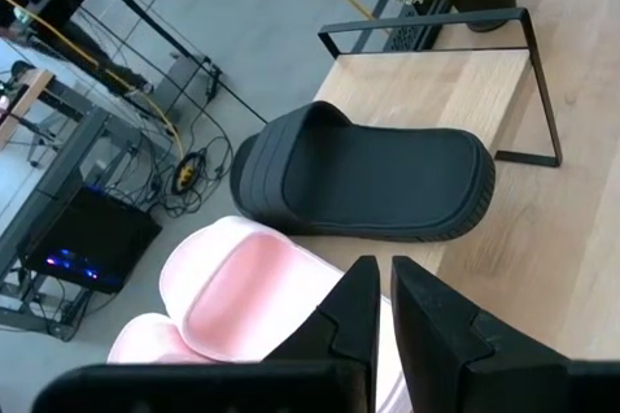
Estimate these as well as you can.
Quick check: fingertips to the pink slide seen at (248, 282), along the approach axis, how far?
The pink slide seen at (248, 282) is 15.5 centimeters ahead.
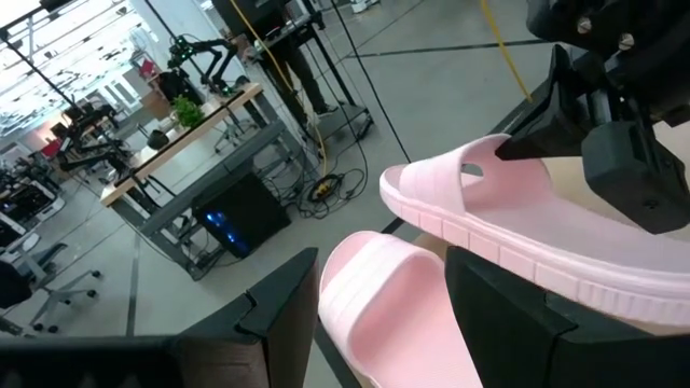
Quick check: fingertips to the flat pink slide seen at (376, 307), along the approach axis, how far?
The flat pink slide seen at (376, 307) is 10.1 centimeters ahead.
